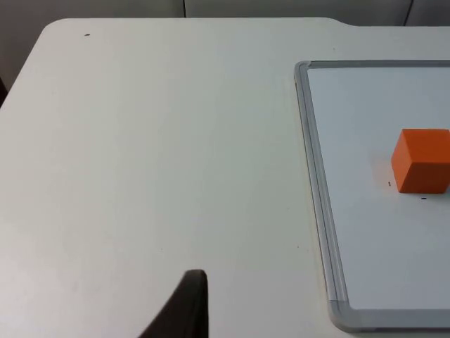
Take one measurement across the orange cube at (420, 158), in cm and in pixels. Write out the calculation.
True size ≈ 6.9 cm
Edge pixels: (420, 129), (420, 193)
Size in the image = 193 - 129 = 64 px
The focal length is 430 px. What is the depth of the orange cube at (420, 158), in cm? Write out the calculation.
Depth = focal length · true size / size in the image = 430 · 6.9 / 64 = 46.4 cm
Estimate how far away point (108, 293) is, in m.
0.409
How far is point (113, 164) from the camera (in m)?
0.520
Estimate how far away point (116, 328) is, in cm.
38.8
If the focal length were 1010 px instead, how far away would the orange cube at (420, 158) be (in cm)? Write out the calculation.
Depth = focal length · true size / size in the image = 1010 · 6.9 / 64 = 108.9 cm
